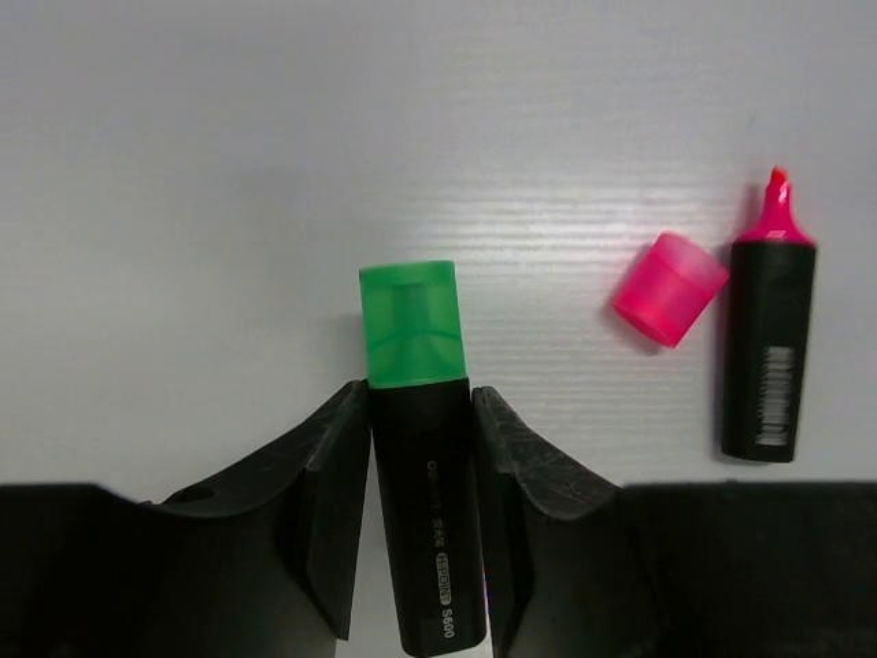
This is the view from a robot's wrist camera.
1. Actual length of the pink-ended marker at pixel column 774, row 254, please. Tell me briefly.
Probably 9.6 cm.
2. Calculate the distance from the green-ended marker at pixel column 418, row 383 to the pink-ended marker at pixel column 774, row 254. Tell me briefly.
Straight line: 12.5 cm.
